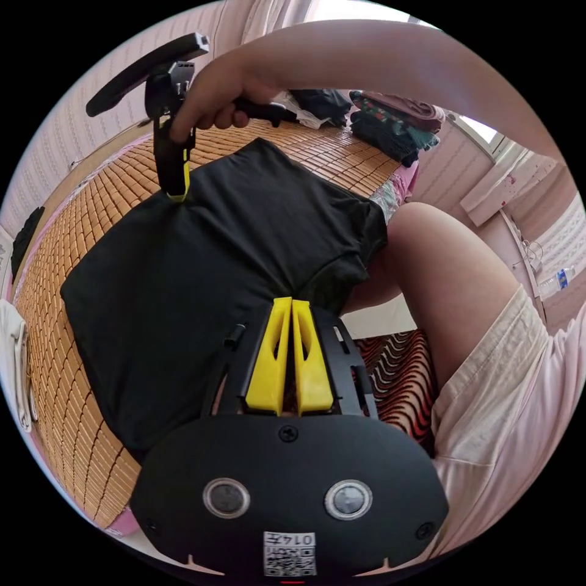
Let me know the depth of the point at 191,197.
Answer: Roughly 204 millimeters.
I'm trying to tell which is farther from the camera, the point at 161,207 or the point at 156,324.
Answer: That would be the point at 161,207.
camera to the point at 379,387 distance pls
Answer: Maybe 195 millimeters.
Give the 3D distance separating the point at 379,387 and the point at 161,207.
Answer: Straight line: 404 millimeters.
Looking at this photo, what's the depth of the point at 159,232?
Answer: 176 millimeters, roughly.
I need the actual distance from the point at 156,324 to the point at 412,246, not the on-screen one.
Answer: Close to 365 millimeters.
